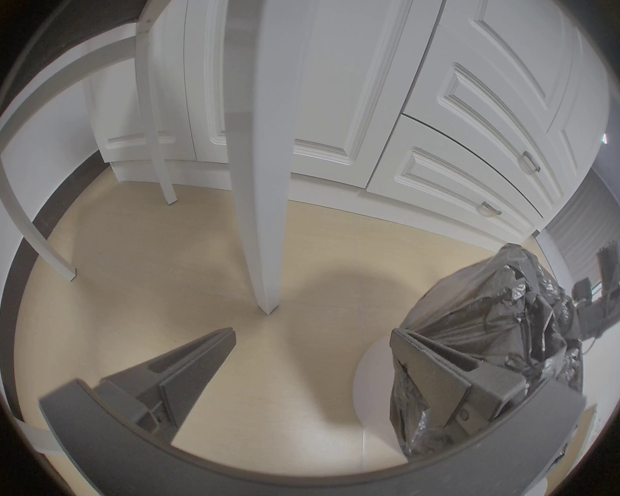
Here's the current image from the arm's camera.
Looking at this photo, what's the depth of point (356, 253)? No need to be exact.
37 cm
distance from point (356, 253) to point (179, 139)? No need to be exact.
48 cm
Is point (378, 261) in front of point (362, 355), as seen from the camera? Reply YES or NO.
NO
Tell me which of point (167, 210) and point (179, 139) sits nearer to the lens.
Point (179, 139)
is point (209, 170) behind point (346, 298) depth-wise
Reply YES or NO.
YES
